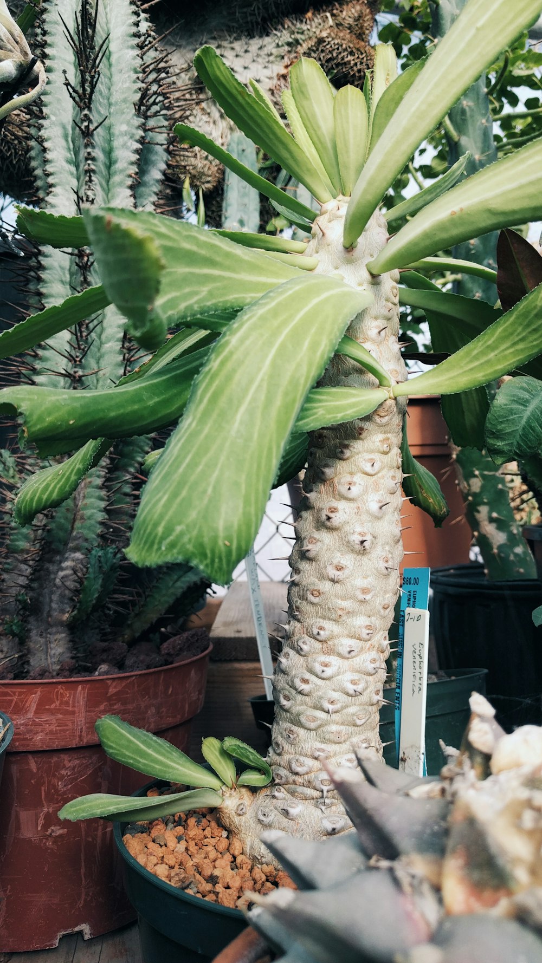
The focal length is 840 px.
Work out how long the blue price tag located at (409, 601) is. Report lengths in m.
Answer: Around 0.120 m
